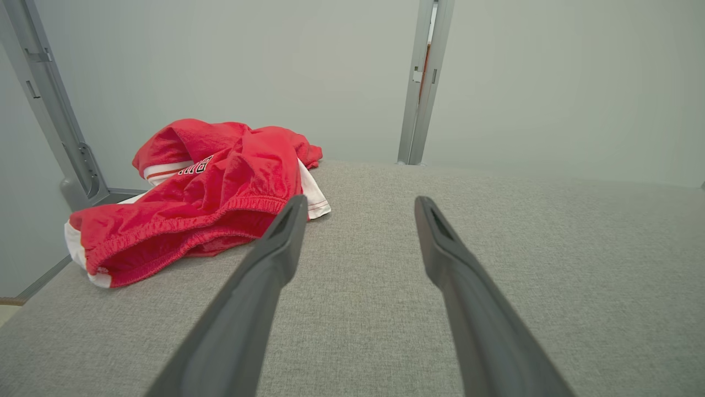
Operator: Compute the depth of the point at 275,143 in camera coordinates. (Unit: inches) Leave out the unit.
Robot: 11.9
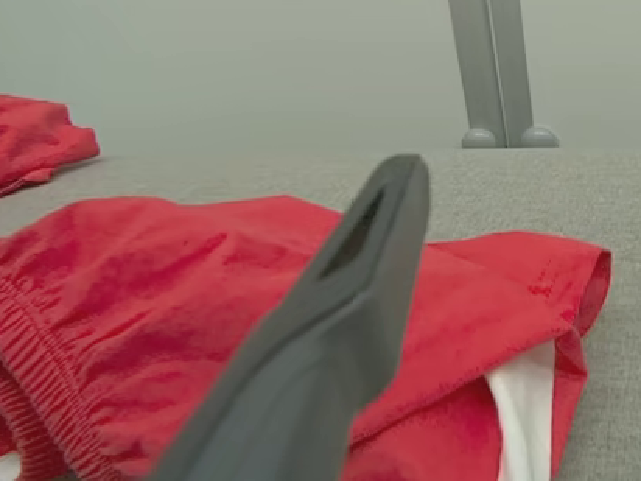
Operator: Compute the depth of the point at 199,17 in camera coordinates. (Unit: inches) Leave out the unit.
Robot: 34.9
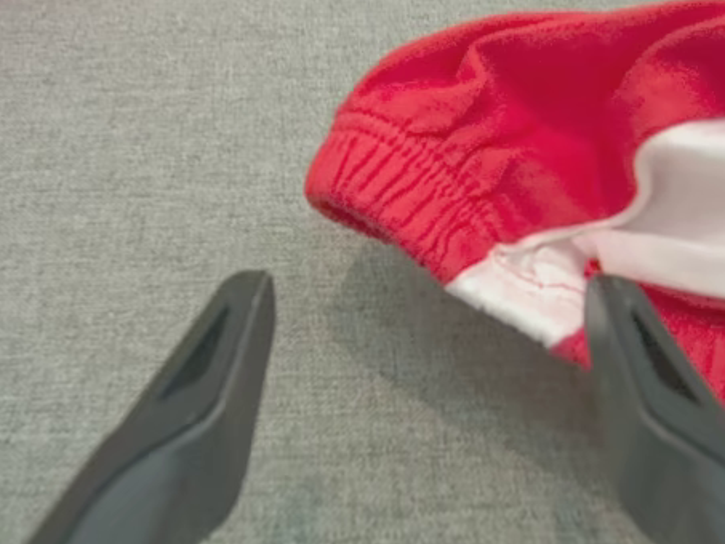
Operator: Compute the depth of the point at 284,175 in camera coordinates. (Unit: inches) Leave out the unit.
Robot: 7.5
